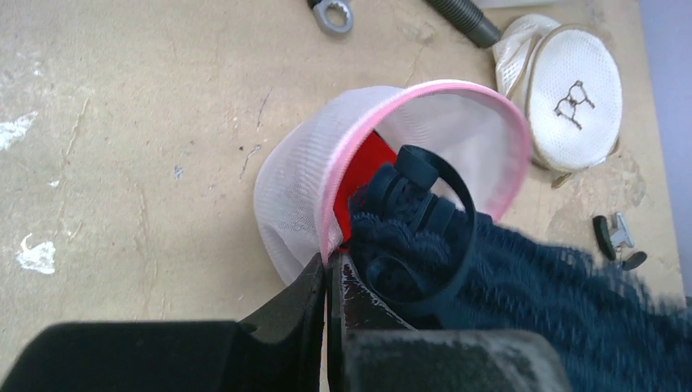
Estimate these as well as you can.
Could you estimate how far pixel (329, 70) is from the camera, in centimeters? Around 28.6 centimeters.
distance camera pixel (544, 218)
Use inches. 15.6 inches or so.
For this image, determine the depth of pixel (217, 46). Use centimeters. It's about 24.6 centimeters away.
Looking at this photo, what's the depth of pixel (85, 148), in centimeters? I'd say 20.4 centimeters.
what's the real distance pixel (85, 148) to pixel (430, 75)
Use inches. About 11.1 inches apart.
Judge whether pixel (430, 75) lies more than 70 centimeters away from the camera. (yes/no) no
